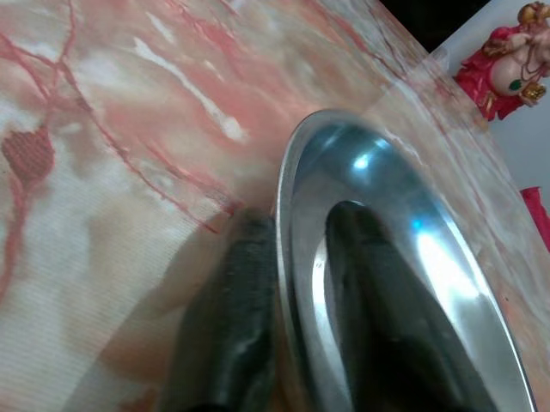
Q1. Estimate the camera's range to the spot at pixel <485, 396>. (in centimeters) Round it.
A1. 6

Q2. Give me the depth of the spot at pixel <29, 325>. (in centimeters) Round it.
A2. 9

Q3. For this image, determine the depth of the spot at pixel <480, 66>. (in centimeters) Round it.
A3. 122

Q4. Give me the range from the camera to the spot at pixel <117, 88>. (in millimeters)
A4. 150

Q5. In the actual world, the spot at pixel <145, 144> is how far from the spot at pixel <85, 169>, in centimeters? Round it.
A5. 3

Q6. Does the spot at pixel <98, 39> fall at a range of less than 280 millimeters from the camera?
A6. yes

